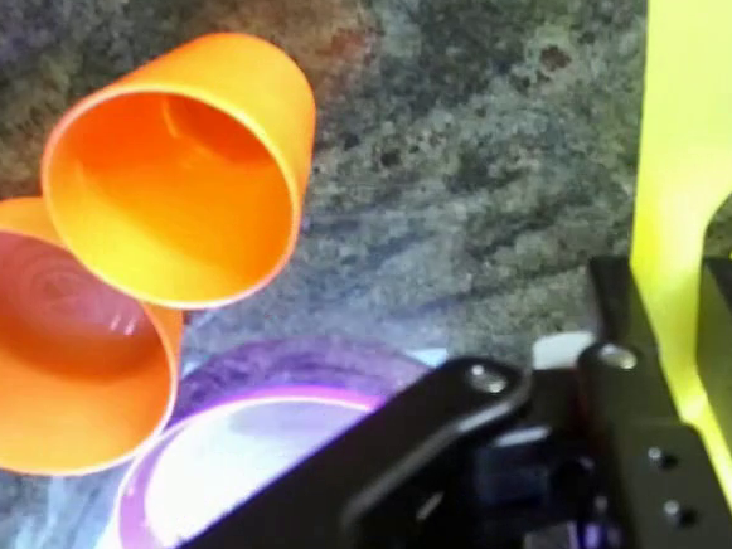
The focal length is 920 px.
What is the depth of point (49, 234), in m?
0.330
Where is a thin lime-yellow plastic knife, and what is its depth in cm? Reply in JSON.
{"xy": [713, 52], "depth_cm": 15.2}
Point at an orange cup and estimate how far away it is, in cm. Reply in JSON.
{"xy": [180, 150], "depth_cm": 35.1}
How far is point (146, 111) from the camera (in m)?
0.336
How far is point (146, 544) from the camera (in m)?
0.452
